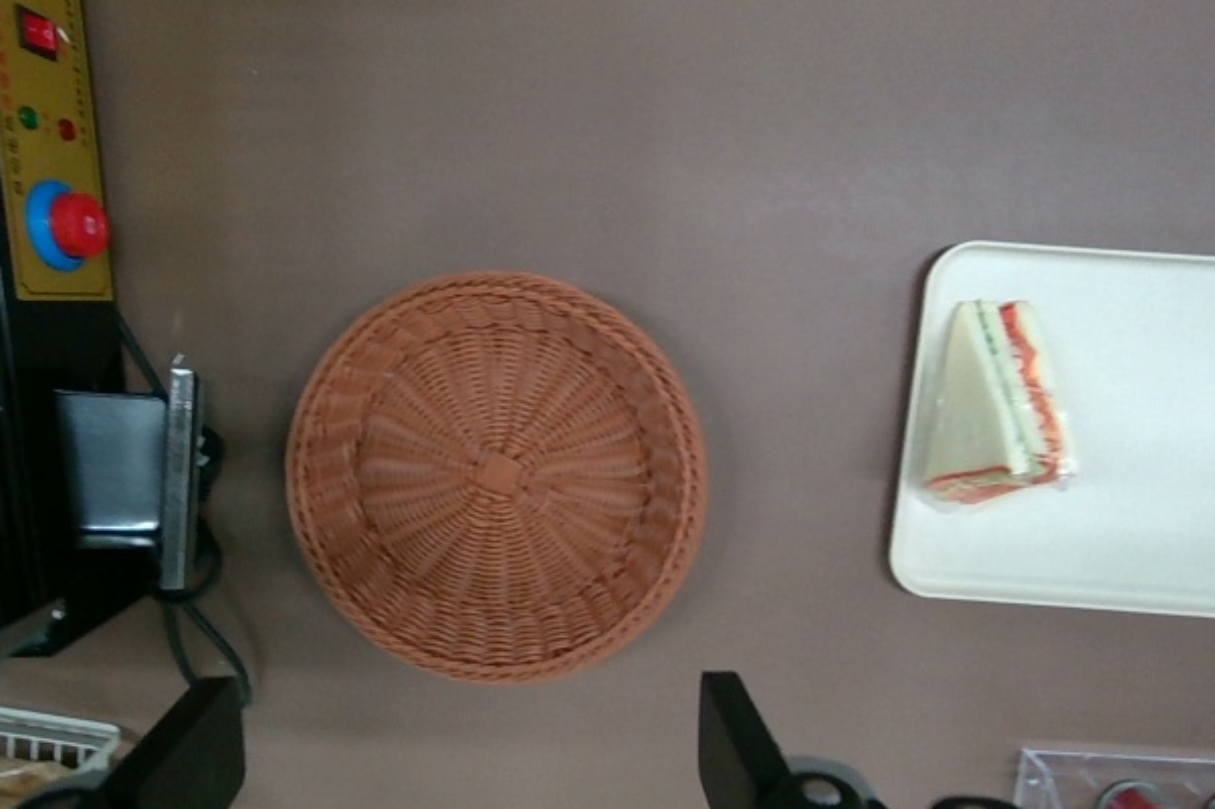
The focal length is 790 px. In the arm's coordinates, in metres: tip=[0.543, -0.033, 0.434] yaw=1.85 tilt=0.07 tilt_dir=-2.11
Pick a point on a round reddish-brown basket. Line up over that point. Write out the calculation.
Round reddish-brown basket: at (499, 477)
Spot straight below the gripper: (582, 427)
Offset right in the image ≈ -0.062 m
Offset up in the image ≈ -0.036 m
Image right, in the arm's axes = (cos(yaw), sin(yaw)) = (cos(1.85), sin(1.85)) = (-0.276, 0.961)
Image up, in the arm's axes = (-sin(yaw), cos(yaw)) = (-0.961, -0.276)
Move = offset right · image right + offset up · image up = -0.062 · (-0.276, 0.961) + (-0.036) · (-0.961, -0.276) = (0.052, -0.050) m
New position = tip + move = (0.543, -0.033) + (0.052, -0.050) = (0.595, -0.083) m
Distance to move = √(0.052² + (-0.050)²) = 0.072 m
Lined up before the move (within 0.02 m)? 0.072 ≥ 0.02, so no
